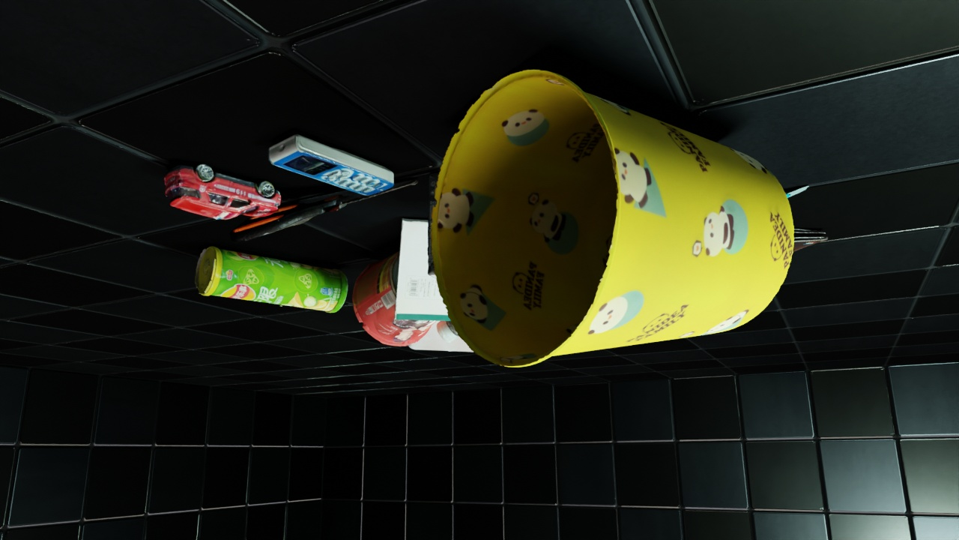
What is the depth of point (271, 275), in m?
1.006
